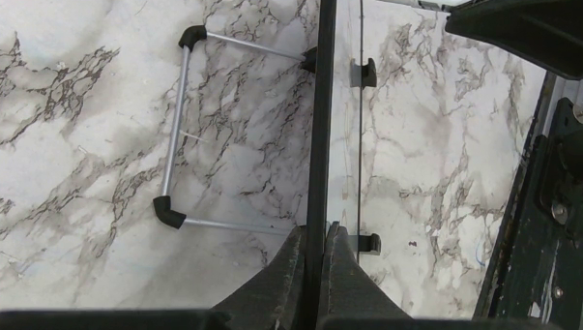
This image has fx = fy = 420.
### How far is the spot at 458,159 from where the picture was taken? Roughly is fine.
~17 in

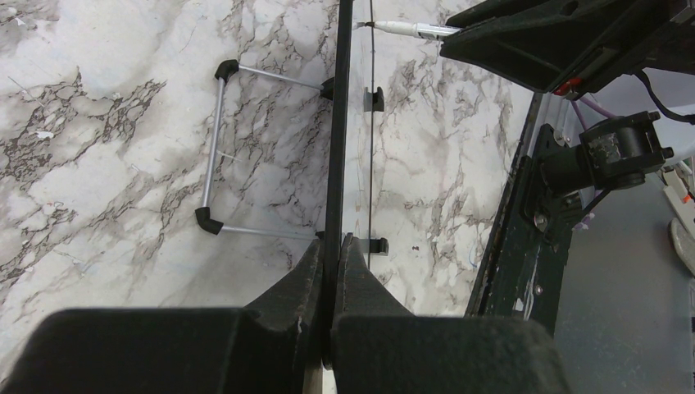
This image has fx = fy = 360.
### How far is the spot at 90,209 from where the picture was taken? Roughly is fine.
~10 in

